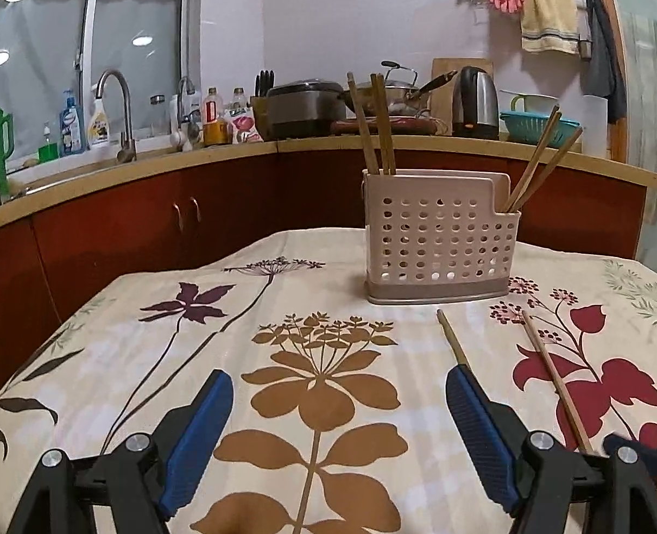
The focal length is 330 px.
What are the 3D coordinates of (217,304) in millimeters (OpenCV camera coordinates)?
(-141, 46, 403)

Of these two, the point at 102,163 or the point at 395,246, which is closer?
the point at 395,246

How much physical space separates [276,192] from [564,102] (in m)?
1.169

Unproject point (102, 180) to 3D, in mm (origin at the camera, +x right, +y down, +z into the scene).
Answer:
(-500, -200, 598)

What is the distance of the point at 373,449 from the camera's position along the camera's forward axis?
19.7 cm

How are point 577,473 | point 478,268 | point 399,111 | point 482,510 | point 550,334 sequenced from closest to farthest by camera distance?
point 577,473 < point 482,510 < point 550,334 < point 478,268 < point 399,111

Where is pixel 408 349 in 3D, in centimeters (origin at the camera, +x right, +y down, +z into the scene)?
(7.5, 7.7, 30.1)

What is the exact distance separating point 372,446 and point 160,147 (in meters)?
1.439

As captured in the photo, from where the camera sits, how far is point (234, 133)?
1.223 m

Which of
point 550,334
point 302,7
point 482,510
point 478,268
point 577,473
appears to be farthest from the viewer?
point 302,7

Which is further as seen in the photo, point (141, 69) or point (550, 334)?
point (141, 69)

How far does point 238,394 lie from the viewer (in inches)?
9.97

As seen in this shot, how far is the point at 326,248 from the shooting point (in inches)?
24.32

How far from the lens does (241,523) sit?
0.146m

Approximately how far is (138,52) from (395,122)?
1288 millimetres

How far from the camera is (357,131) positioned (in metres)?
1.013

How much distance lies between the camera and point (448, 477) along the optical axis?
168 millimetres

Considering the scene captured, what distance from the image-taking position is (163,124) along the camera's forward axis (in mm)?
1287

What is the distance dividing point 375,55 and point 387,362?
148.1 centimetres

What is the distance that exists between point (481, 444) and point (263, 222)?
106.2 cm

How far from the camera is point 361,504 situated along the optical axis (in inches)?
6.25

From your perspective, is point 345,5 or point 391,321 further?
point 345,5

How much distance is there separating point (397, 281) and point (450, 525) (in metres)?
0.270
